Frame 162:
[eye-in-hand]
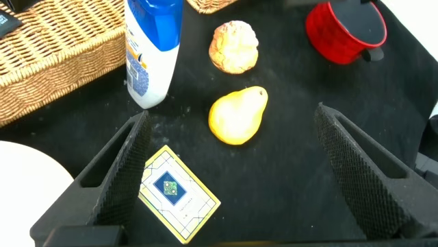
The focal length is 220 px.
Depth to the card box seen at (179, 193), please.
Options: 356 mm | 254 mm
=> 254 mm
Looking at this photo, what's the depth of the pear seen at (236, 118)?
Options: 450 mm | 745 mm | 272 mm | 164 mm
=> 272 mm
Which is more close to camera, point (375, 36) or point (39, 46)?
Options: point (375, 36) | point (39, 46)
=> point (39, 46)
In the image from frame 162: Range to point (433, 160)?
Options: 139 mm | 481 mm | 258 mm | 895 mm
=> 481 mm
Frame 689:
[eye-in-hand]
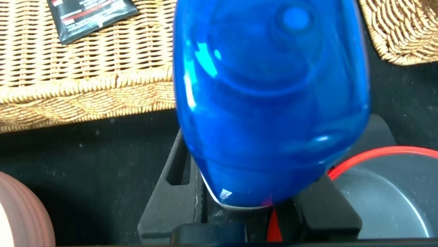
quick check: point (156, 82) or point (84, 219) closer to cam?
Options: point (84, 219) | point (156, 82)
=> point (156, 82)
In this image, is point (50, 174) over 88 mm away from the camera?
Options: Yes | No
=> Yes
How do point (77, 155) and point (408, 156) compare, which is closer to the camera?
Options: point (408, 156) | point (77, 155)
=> point (408, 156)
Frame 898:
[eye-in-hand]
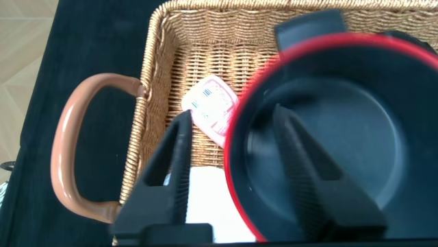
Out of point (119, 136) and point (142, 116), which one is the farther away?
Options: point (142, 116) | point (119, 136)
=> point (119, 136)
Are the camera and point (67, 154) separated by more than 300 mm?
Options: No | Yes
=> No
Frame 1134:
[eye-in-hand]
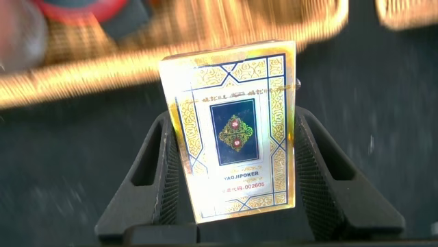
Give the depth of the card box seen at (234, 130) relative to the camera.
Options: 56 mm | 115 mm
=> 115 mm
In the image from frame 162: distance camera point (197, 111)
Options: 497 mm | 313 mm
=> 313 mm
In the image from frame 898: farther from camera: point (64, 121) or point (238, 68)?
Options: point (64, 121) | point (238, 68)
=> point (238, 68)
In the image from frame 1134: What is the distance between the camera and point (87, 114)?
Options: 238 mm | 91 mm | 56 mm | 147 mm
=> 238 mm
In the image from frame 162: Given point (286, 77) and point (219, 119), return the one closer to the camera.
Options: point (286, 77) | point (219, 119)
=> point (219, 119)
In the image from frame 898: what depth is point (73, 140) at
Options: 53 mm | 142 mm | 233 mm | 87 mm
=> 142 mm
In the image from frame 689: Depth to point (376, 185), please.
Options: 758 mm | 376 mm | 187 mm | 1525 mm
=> 187 mm
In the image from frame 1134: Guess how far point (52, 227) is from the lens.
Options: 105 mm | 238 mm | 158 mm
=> 238 mm
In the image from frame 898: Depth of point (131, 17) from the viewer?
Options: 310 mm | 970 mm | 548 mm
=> 310 mm
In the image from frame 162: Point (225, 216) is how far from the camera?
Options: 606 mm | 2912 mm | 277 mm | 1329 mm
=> 277 mm
